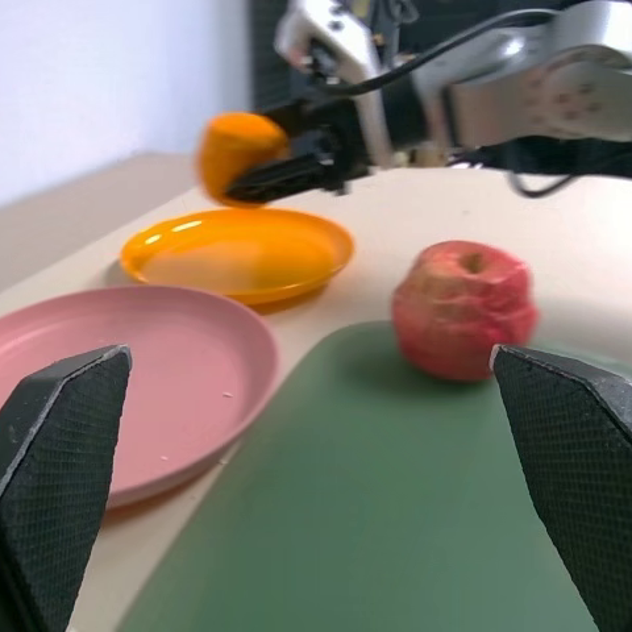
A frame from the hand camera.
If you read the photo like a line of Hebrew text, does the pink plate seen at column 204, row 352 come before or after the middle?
after

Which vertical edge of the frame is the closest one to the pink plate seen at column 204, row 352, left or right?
left

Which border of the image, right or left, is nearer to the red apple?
right

